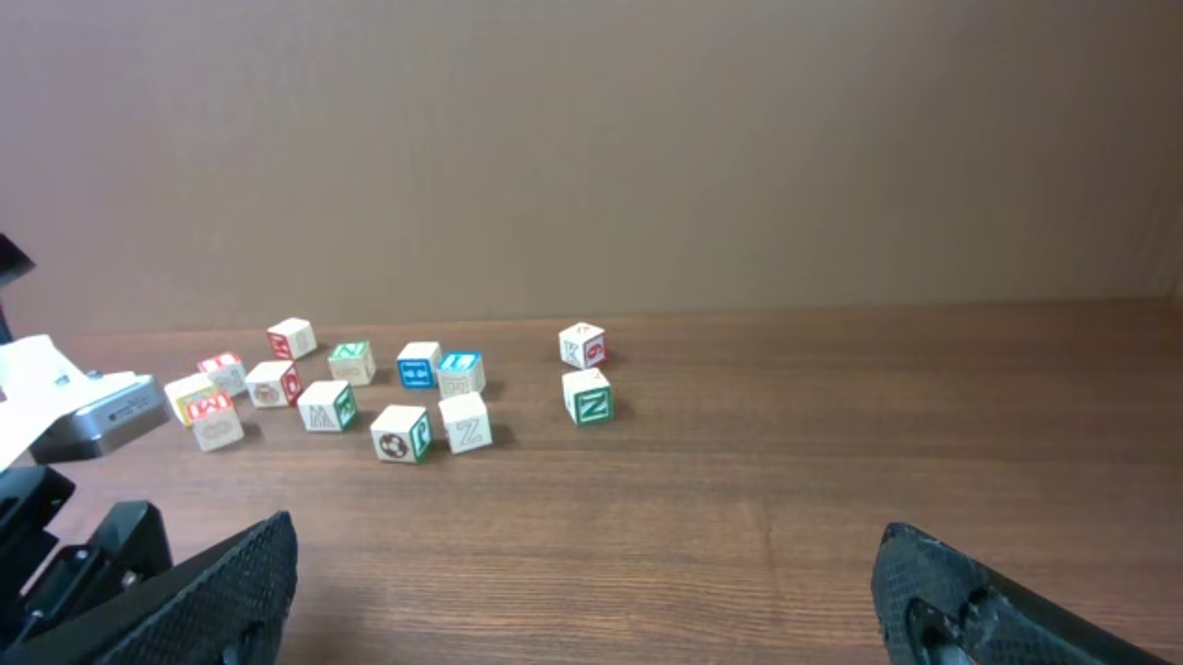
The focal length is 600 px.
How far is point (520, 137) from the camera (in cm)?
56.8
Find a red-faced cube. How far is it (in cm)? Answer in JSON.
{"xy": [581, 340], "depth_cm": 52.2}
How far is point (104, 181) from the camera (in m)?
0.622
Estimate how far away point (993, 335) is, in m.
0.533
